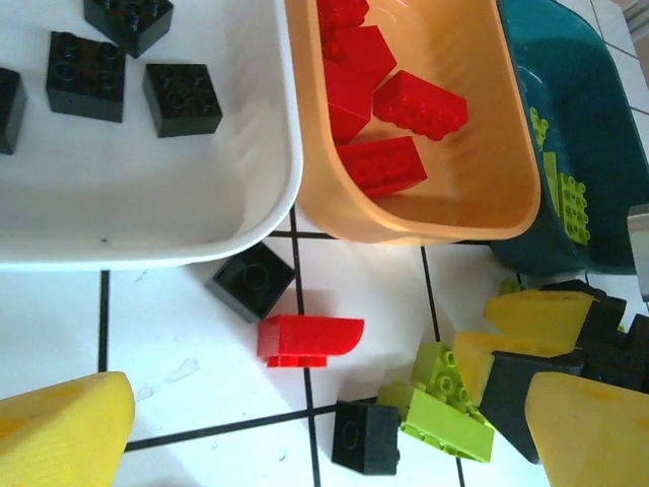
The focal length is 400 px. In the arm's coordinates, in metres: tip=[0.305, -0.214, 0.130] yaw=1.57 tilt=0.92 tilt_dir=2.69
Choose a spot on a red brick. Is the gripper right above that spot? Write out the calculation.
Red brick: at (309, 340)
Where the gripper would land: (202, 388)
Error right in the image ≈ 0.041 m
Error up in the image ≈ 0.022 m
Image right, in the arm's axes = (cos(yaw), sin(yaw)) = (cos(1.57), sin(1.57)) = (0.001, 1.000)
Image up, in the arm's axes = (-sin(yaw), cos(yaw)) = (-1.000, 0.001)
Move = error right × image right + error up × image up = 0.041 × (0.001, 1.000) + 0.022 × (-1.000, 0.001) = (-0.022, 0.041) m
Goal = tip + move = (0.305, -0.214) + (-0.022, 0.041) = (0.283, -0.173) m
Length of the move = √((-0.022)² + 0.041²) = 0.047 m
Lined up (within 0.02 m)? 0.047 ≥ 0.02, so no
